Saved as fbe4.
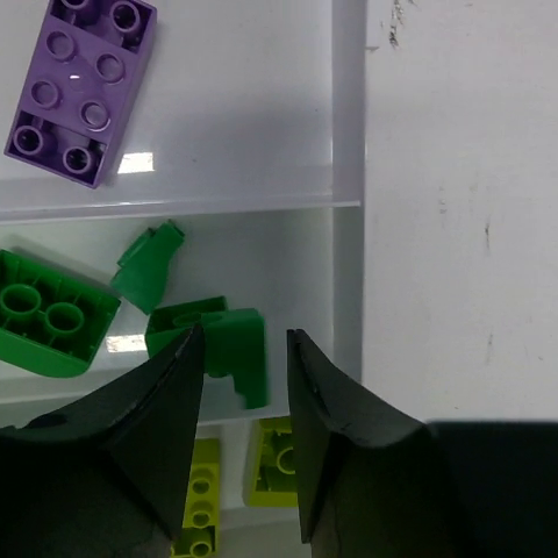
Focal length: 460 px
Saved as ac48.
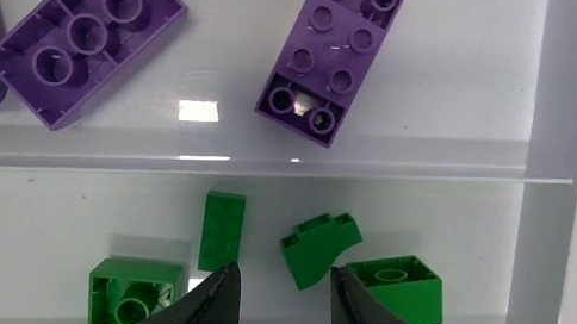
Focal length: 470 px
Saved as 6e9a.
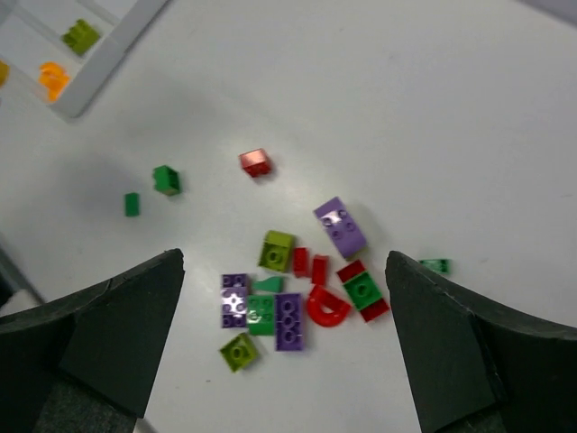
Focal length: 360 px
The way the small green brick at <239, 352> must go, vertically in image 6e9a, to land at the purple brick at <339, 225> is up.
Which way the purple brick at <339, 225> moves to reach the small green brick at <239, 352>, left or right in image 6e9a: left.
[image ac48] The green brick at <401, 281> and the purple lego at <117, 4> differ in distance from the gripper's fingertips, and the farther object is the purple lego.
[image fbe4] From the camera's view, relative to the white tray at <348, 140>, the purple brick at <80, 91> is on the left.
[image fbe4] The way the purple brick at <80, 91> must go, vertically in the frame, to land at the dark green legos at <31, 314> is down.
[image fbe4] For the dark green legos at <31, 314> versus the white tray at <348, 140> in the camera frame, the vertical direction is down.
